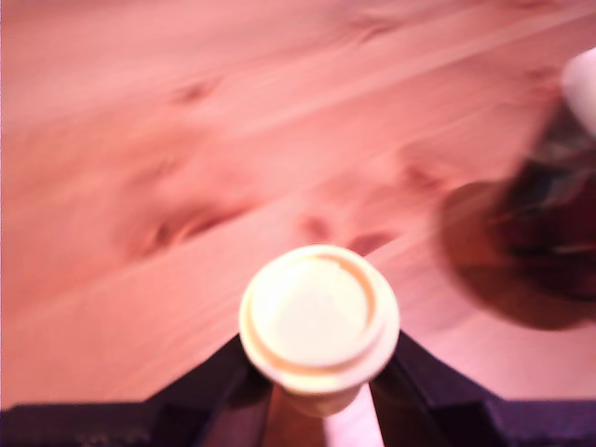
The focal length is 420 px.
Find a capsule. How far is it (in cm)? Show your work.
Pixel: (319, 318)
Edge pixels: (265, 376), (373, 268)
Size in pixels = √((373 − 265)² + (376 − 268)²) = 153 px
True size ≈ 3.1 cm
Depth = focal length × true size ÷ size in pixels = 420 × 3.1 ÷ 153 = 8.5 cm
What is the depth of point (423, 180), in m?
0.217
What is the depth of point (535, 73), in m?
0.285
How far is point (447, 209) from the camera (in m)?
0.207
